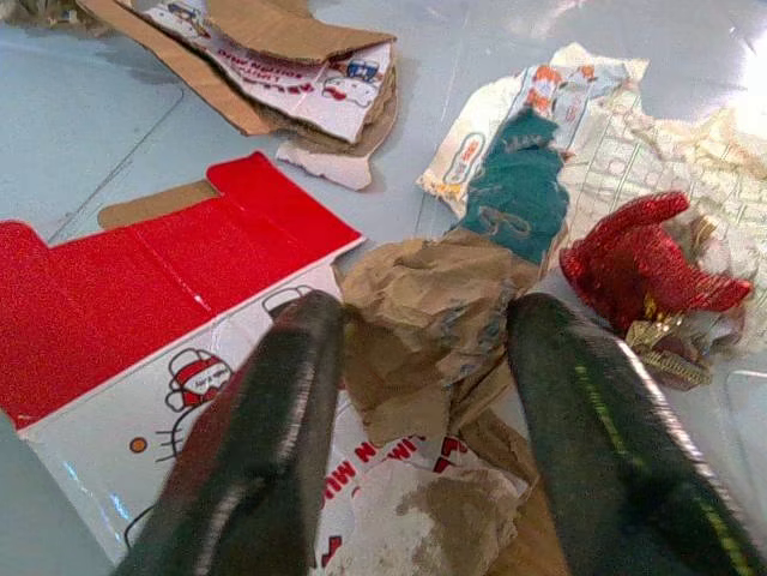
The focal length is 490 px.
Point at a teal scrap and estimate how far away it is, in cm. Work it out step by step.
Location: (518, 203)
Edges: (484, 162), (567, 204)
Apparent size = sqrt((567 - 484)**2 + (204 - 162)**2) = 93 px
True size ~ 2.2 cm
Distance from the camera = focal length * true size / apparent size = 490 * 2.2 / 93 = 11.6 cm
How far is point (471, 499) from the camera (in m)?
0.106
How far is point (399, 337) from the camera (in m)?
0.103
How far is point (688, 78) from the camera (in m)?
0.307
